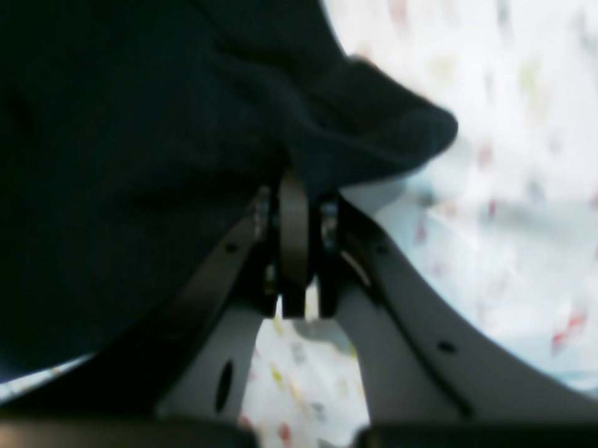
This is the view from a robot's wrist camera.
(1) How long would a straight line from the point at x=392, y=35 to the point at x=443, y=228 be? I need it in cm. Digits only.
Solution: 8.8
(2) Can you estimate how far the point at x=541, y=142 is from the point at x=216, y=63? I need it in cm. Digits only.
Solution: 14.0
(3) Does the point at x=370, y=31 appear deeper in the image than the point at x=305, y=240? Write 1 for yes and 0 for no.
Solution: 1
(4) Is the point at x=443, y=228 at less than 20 cm from the camera? Write 1 for yes and 0 for no.
Solution: 1
(5) Find the distance between the point at x=392, y=35 and the camera. I need it in cm. Digits only.
Solution: 14.7
(6) Could you estimate how far the point at x=536, y=302 is from the camera? I need it in cm. Digits only.
Solution: 14.8
